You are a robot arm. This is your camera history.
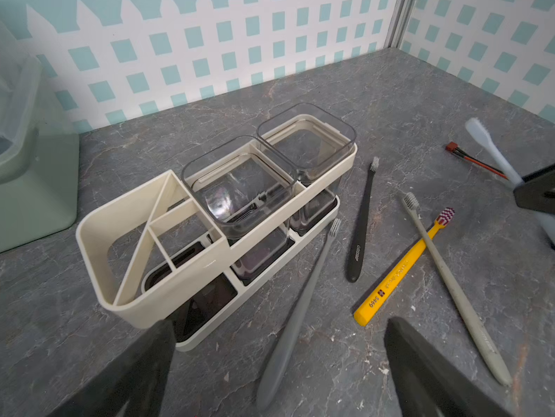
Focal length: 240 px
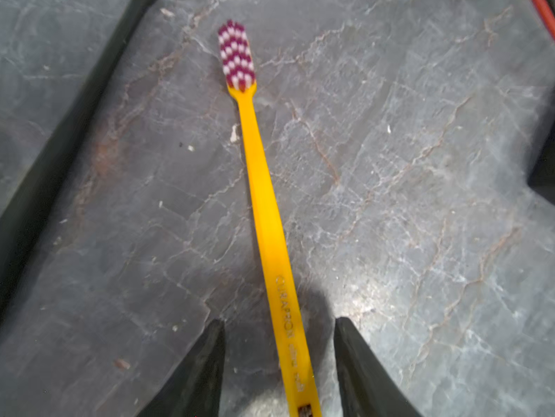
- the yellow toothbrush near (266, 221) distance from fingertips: 4.3 centimeters
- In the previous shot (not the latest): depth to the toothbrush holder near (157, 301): 13.4 centimeters
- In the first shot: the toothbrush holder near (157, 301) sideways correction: left by 6.9 centimeters
